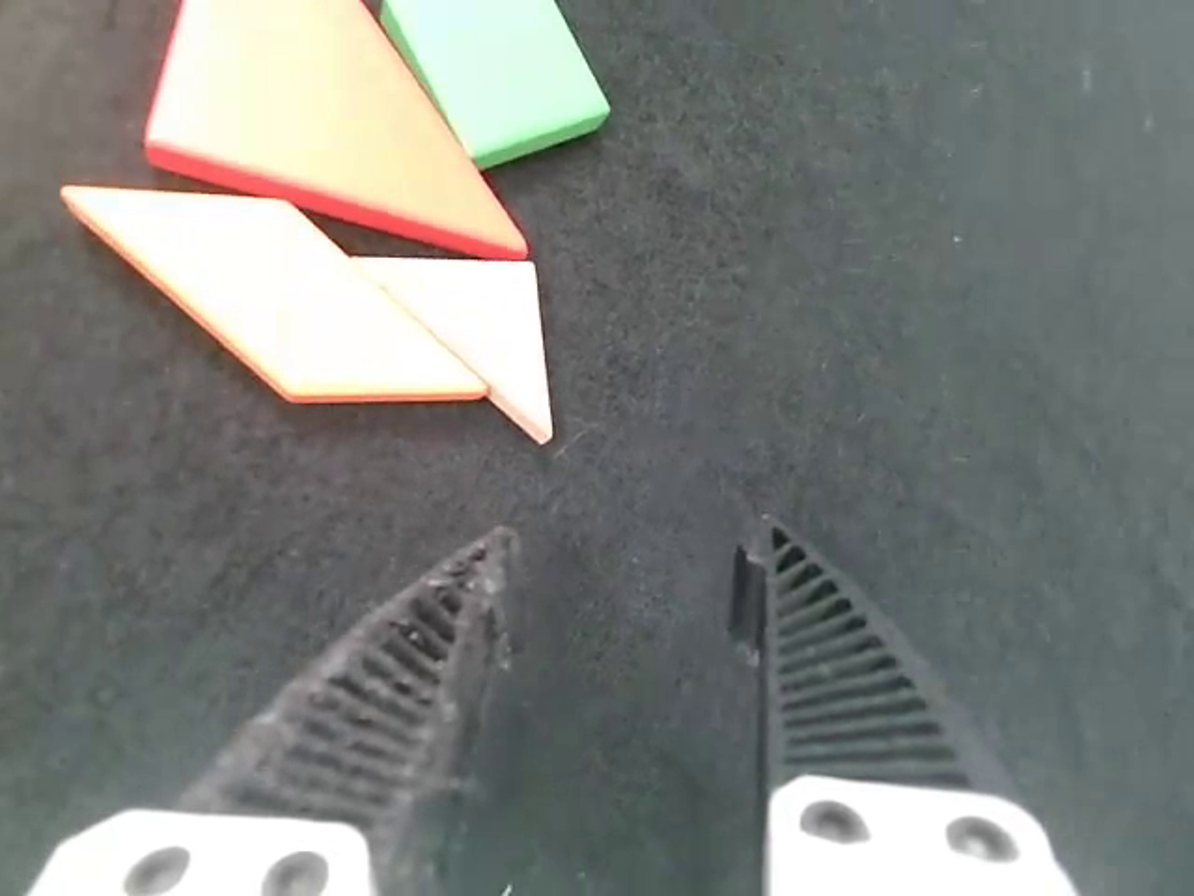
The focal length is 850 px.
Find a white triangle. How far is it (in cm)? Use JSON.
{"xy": [474, 327], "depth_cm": 15.3}
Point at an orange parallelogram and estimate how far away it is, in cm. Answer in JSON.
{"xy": [271, 292], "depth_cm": 14.0}
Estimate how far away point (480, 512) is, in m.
0.153
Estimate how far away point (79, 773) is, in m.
0.124
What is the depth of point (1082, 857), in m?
0.188
